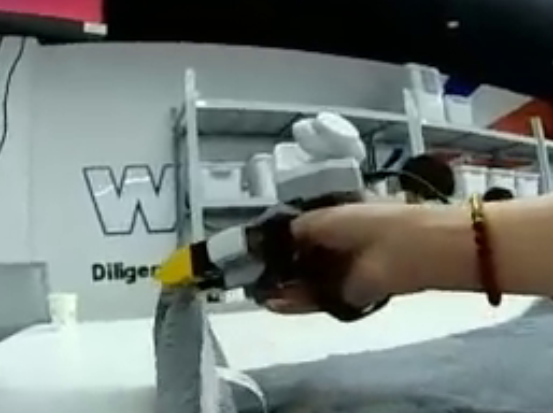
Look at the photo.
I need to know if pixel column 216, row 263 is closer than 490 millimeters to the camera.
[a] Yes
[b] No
a
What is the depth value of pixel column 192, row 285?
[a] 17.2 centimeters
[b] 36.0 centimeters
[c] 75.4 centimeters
b
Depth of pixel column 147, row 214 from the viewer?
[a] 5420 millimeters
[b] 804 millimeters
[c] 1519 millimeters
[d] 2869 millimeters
d
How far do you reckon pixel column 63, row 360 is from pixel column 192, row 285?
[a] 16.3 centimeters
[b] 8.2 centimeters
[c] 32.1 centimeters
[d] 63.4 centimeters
c
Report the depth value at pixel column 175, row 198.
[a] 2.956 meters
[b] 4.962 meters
a
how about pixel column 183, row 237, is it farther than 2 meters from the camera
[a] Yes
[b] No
a
